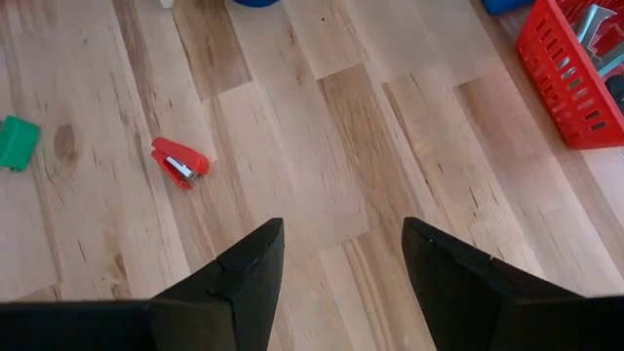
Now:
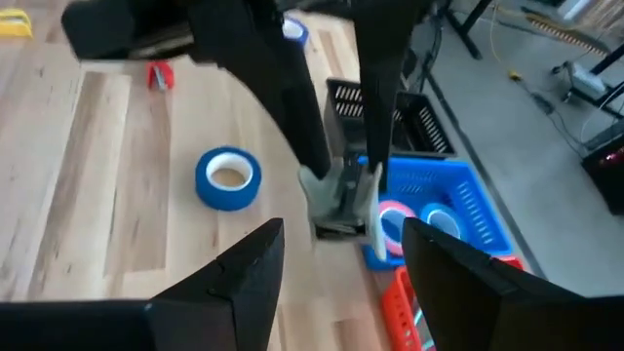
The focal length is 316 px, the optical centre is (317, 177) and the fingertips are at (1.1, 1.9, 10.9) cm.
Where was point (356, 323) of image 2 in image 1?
[484, 82]
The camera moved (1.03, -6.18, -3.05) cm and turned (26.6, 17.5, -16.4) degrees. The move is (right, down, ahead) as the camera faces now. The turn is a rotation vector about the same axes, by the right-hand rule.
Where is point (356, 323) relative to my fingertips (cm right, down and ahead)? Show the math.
Match in image 1: (484, 82)
Lens distortion: small
Without the rotation = (484, 82) rotated by (-26.6, -17.5, 16.4) degrees = (372, 266)
Disparity in y = 266 − 323 = -57 px
Pixels from centre = 266 − 177 = 89 px
Depth = (focal length × move down − pixels from centre × move ahead) / disparity = (316 × (-6.18) − 89 × (-3.05)) / (-57) = (-1952.88 − (-271.45)) / (-57) = -1681.43 / (-57) = 29.5 cm
Right of the camera = (x − centre x) × depth / focal length = (356 − 317) × 29.5 / 316 = 3.6 cm
Down from the camera = (y − centre y) × depth / focal length = (323 − 177) × 29.5 / 316 = 13.6 cm
From the fingertips = (right, down, depth) − fingertips = (3.6, 13.6, 29.5) − (1.1, 1.9, 10.9) = (2.5, 11.7, 18.6) cm
Between the fingers? no
